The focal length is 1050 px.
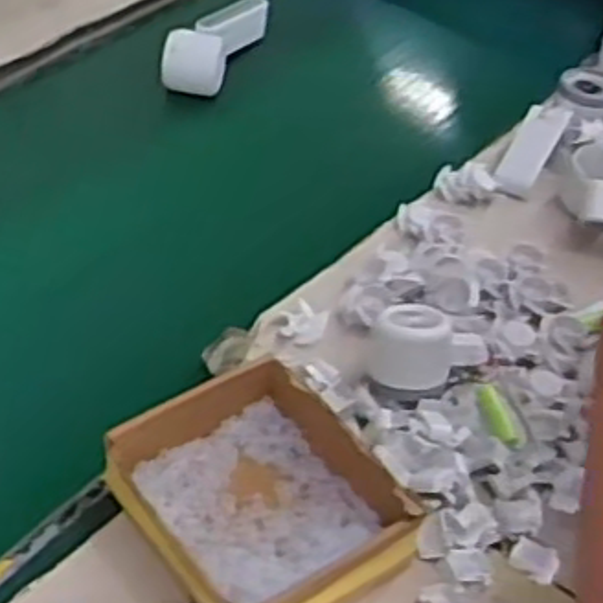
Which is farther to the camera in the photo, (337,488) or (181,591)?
(337,488)

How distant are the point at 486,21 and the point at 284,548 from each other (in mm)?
1009

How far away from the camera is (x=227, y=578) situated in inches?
25.80

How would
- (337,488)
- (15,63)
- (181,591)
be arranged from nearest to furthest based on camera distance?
1. (181,591)
2. (337,488)
3. (15,63)

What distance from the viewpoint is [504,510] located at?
2.354 ft

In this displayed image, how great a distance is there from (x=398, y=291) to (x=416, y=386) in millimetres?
113

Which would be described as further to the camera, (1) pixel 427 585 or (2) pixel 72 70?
(2) pixel 72 70

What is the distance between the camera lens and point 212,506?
0.698 metres

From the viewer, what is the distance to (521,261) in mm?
904

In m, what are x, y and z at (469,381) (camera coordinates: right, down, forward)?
(0.128, 0.061, 0.799)

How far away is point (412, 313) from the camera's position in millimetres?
776

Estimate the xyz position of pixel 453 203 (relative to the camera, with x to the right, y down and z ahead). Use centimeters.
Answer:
(14.3, -9.2, 100.2)

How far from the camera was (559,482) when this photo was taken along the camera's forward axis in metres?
0.730

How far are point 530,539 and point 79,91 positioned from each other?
0.709m

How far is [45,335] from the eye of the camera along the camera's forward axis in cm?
86.0

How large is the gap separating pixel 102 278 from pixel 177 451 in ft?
0.878

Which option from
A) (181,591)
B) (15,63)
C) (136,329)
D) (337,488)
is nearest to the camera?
(181,591)

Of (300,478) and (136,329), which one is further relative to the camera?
(136,329)

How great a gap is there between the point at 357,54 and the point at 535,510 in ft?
3.267

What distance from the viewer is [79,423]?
0.778 metres

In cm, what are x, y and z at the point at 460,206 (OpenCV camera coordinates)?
(15.0, -8.8, 99.9)

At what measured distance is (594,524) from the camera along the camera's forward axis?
0.572 meters

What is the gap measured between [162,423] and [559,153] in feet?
1.765
